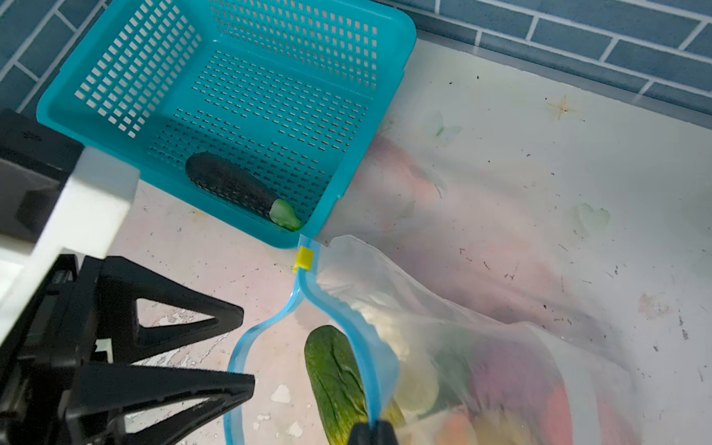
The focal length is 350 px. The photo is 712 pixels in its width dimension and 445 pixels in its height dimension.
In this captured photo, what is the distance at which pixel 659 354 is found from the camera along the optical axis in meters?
0.339

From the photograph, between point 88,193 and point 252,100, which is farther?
point 252,100

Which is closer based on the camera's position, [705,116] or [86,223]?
[86,223]

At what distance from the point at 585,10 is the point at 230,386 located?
49.3cm

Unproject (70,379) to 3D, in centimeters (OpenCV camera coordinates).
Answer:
(-11.8, 6.1, 15.0)

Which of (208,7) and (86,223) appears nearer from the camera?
(86,223)

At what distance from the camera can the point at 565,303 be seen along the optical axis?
1.200 ft

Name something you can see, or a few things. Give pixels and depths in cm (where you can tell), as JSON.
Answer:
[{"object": "bag", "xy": [482, 310]}, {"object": "eggplant", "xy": [231, 185], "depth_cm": 41.9}]

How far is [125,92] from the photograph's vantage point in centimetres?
46.8

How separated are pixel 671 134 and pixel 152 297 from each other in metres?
0.542

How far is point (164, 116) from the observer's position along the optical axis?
51.0 cm

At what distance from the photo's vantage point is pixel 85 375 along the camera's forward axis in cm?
14.8

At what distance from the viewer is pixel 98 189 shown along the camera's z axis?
5.23 inches

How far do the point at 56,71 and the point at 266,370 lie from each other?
21.84 inches

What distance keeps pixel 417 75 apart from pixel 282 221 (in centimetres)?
25.8

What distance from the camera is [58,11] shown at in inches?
21.86

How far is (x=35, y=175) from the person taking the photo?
0.138 meters

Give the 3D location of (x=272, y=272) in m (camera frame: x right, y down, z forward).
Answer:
(-0.095, 0.057, 0.419)
